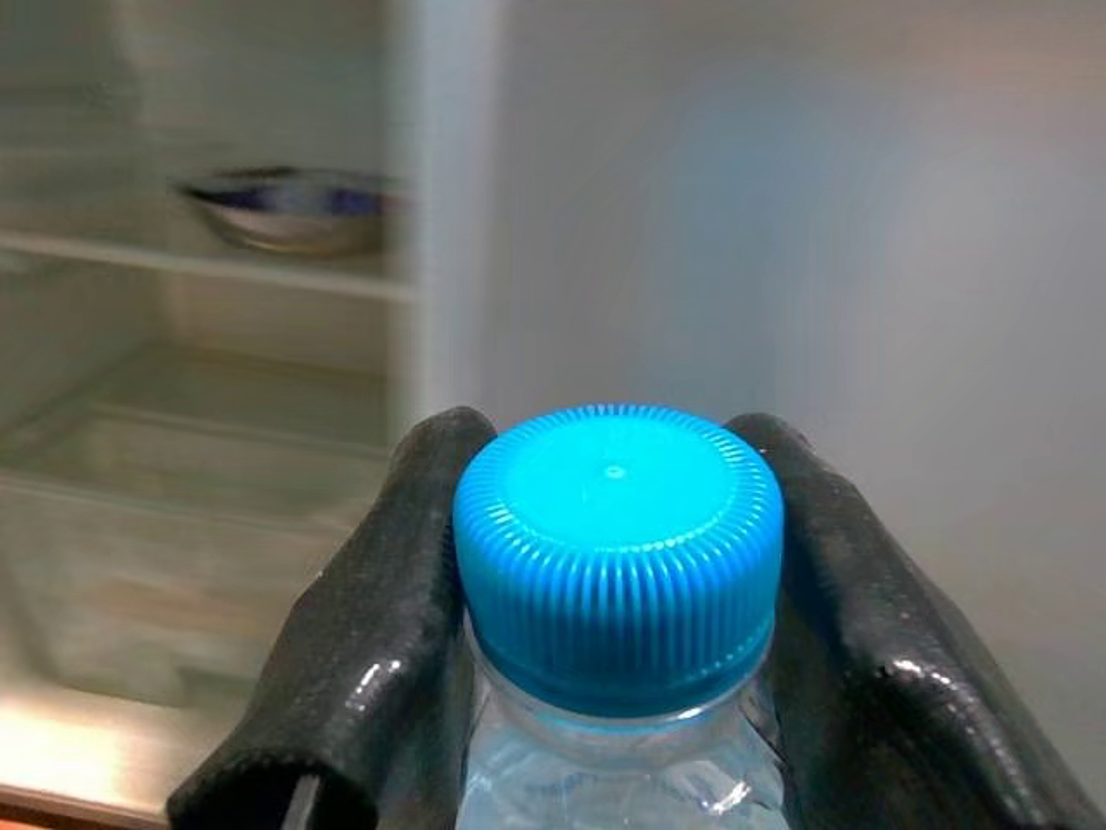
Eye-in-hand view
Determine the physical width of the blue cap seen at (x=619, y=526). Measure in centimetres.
About 3.0 centimetres
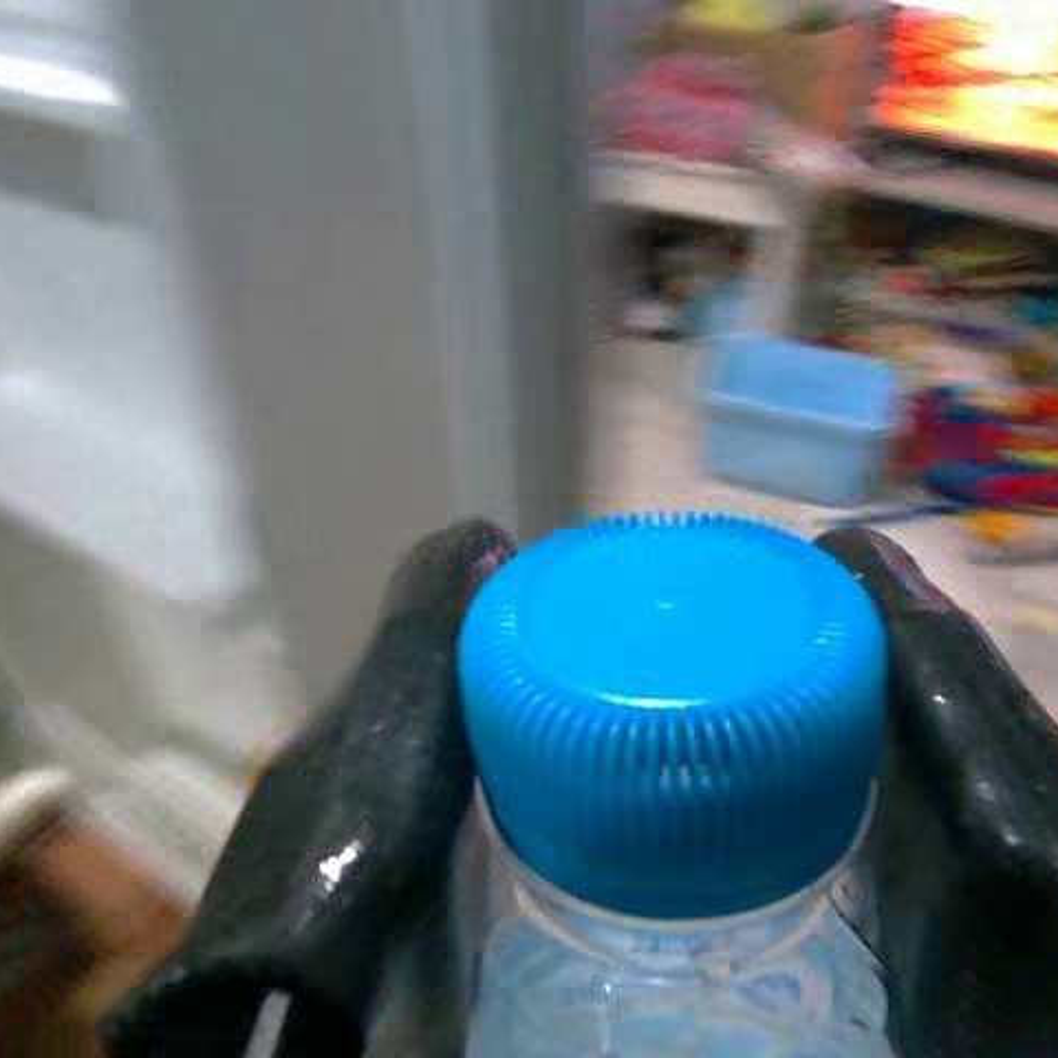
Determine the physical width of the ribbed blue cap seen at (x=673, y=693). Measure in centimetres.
About 3.1 centimetres
